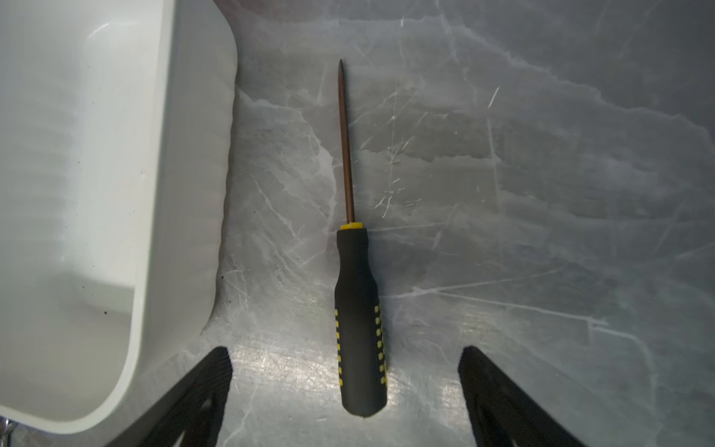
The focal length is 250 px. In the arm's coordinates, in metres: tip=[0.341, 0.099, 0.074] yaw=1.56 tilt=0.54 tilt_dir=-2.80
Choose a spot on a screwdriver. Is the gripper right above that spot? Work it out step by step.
Screwdriver: pixel (358, 320)
Where the gripper would land: (362, 322)
Error right in the picture ≈ -0.002 m
Error up in the picture ≈ 0.000 m
Picture right, in the arm's axes = (cos(yaw), sin(yaw)) = (cos(1.56), sin(1.56)) = (0.011, 1.000)
Picture up, in the arm's axes = (-sin(yaw), cos(yaw)) = (-1.000, 0.011)
Move = error right × picture right + error up × picture up = -0.002 × (0.011, 1.000) + 0.000 × (-1.000, 0.011) = (0.000, -0.002) m
New position = tip + move = (0.341, 0.099) + (0.000, -0.002) = (0.341, 0.097) m
Length of the move = √(0.000² + (-0.002)²) = 0.002 m
Lined up (within 0.02 m)? 0.002 < 0.02, so yes
